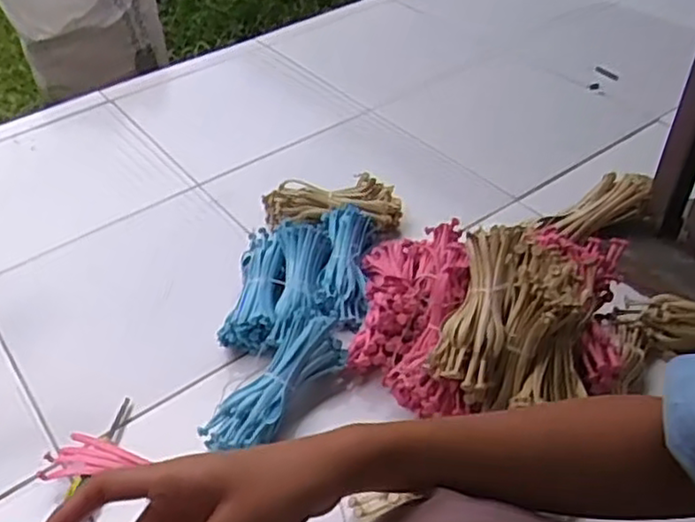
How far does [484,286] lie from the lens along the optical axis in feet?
2.556

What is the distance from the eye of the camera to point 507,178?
1.642 meters

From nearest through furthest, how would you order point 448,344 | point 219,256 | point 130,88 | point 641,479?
point 641,479 < point 448,344 < point 219,256 < point 130,88

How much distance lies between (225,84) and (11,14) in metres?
0.493

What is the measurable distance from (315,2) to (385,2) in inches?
26.45

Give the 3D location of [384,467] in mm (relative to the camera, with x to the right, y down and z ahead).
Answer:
(19, 104, 349)

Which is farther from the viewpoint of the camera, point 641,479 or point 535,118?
point 535,118

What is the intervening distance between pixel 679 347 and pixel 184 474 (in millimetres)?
733

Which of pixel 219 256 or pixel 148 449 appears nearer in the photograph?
pixel 148 449

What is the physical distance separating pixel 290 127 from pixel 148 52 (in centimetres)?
47.0

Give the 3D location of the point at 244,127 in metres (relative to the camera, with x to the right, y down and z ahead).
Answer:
(-0.230, -0.297, 1.543)

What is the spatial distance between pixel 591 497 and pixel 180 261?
99.0 cm

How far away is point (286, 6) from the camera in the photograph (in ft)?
7.034

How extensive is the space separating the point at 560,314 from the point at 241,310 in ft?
1.305

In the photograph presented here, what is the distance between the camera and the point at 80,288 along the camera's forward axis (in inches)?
49.83

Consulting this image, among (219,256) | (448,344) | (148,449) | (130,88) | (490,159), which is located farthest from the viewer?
(490,159)

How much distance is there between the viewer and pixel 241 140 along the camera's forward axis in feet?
5.087

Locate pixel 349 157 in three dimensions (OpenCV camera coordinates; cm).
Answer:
(0.4, -20.4, 136.7)

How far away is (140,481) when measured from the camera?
325mm

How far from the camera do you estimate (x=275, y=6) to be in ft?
6.910

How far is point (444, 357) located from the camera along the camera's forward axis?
74.9cm

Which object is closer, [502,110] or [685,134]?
[685,134]

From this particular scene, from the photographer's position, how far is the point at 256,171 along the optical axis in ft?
4.084
